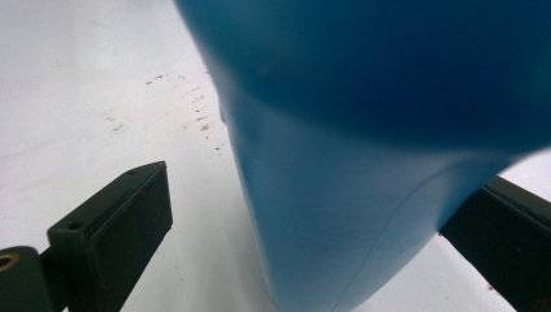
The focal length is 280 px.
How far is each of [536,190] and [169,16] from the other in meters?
0.354

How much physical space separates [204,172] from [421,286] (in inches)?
5.81

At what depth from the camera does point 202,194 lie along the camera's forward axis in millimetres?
185

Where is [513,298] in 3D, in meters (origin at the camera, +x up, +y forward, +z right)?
(-0.034, 0.067, 0.057)

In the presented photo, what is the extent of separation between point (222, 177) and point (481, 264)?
0.149 meters

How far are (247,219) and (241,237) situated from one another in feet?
0.039

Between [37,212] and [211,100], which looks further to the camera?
[211,100]

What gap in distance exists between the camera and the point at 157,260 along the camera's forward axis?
6.40 inches

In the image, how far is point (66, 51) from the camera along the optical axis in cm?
27.4

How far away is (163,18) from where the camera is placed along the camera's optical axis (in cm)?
30.2

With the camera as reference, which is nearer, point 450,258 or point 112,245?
point 112,245

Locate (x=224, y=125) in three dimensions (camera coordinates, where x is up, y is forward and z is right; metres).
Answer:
(0.023, 0.218, -0.039)

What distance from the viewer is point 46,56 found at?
0.885 feet

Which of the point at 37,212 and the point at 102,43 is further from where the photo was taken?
the point at 102,43

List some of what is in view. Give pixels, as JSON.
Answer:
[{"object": "bottle", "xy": [364, 163]}]

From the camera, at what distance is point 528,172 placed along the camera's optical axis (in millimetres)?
190

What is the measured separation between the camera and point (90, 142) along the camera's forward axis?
21.1cm

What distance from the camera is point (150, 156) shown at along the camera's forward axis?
0.665 feet
